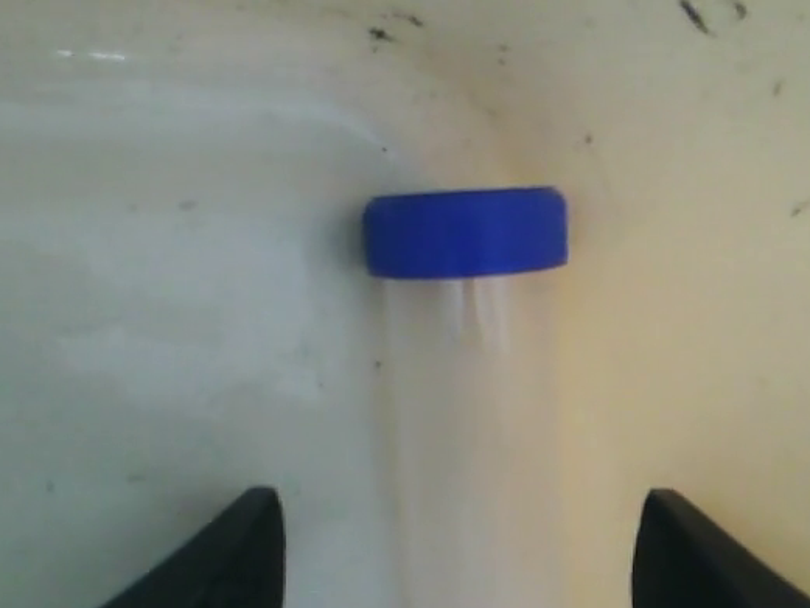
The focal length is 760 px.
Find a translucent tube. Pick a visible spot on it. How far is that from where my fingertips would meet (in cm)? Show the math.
Where the fingertips would meet: at (467, 544), depth ≈ 12.0 cm
Translucent tube: at (450, 454), depth ≈ 14.1 cm
Forward = object depth − fingertip depth = 14.1 − 12.0 = 2.1 cm
Right of the fingertips ≈ -0.3 cm
Down from the fingertips ≈ -1.1 cm
Total distance = √(forward² + right² + down²) = √(2.1² + (-0.3)² + (-1.1)²) = 2.4 cm
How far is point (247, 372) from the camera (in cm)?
12.8
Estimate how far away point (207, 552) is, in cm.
9.3
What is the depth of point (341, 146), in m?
0.127
